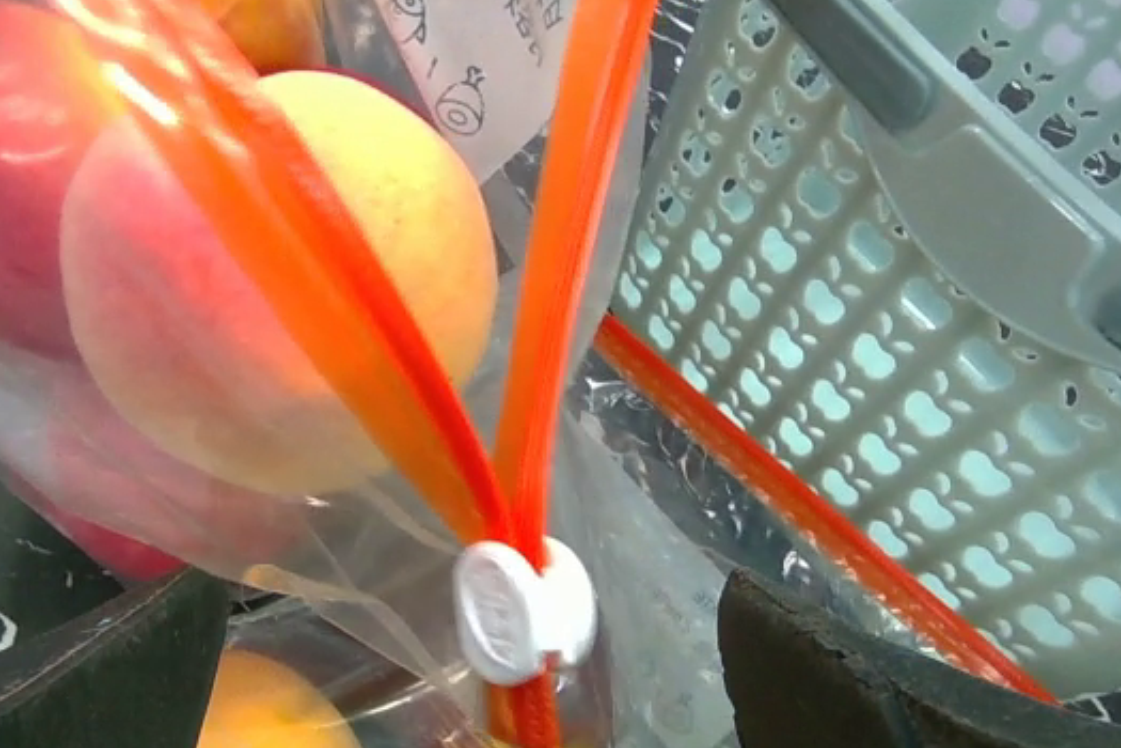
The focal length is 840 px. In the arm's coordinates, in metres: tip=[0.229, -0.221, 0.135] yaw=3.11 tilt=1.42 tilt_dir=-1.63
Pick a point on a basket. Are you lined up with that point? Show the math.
Basket: pixel (902, 244)
Going straight down, the gripper lands at: (465, 591)
Offset right in the image ≈ 0.114 m
Offset up in the image ≈ 0.108 m
Image right, in the arm's axes = (cos(yaw), sin(yaw)) = (cos(3.11), sin(3.11)) = (-1.000, 0.032)
Image up, in the arm's axes = (-sin(yaw), cos(yaw)) = (-0.032, -1.000)
Move = offset right × image right + offset up × image up = 0.114 × (-1.000, 0.032) + 0.108 × (-0.032, -1.000) = (-0.117, -0.104) m
New position = tip + move = (0.229, -0.221) + (-0.117, -0.104) = (0.112, -0.325) m
Length of the move = √((-0.117)² + (-0.104)²) = 0.157 m
Lined up (within 0.02 m)? 0.157 ≥ 0.02, so no
